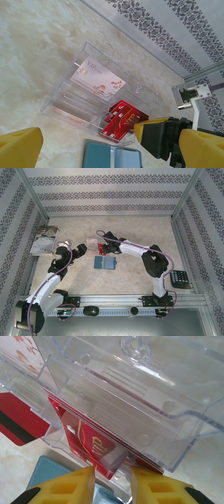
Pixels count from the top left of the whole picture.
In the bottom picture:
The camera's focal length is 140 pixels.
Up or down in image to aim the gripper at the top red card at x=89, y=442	up
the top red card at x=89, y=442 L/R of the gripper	left
